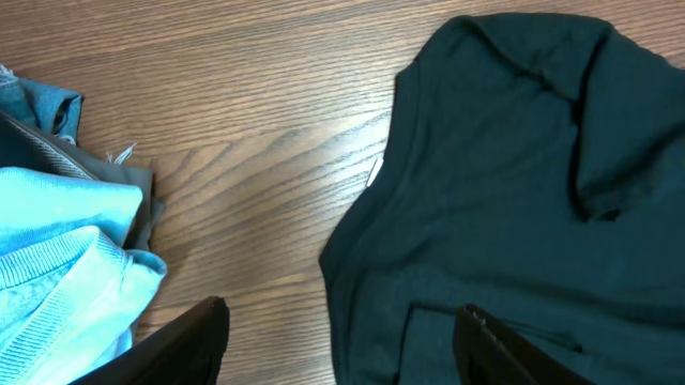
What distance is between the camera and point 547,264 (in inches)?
12.10

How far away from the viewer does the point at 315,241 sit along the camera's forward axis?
0.29 metres

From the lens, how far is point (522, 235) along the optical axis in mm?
305

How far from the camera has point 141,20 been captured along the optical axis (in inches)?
10.93

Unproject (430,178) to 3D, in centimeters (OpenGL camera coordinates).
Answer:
(7.4, 1.3, -29.8)

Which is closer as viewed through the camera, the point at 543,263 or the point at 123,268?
the point at 123,268

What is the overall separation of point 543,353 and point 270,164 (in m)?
0.25

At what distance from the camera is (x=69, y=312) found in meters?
0.17

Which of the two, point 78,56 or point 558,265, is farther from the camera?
point 558,265

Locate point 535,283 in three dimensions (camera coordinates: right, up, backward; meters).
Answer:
(0.170, -0.081, -0.307)

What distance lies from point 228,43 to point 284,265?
0.620 ft

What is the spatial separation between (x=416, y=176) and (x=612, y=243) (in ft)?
0.63

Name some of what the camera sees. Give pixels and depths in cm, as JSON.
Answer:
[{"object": "light blue printed garment", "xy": [54, 279], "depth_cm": 16.5}]

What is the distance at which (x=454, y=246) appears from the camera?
301 millimetres

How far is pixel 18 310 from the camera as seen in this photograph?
0.506 ft

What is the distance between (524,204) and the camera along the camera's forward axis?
0.999 feet

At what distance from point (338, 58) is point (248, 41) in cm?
7.5
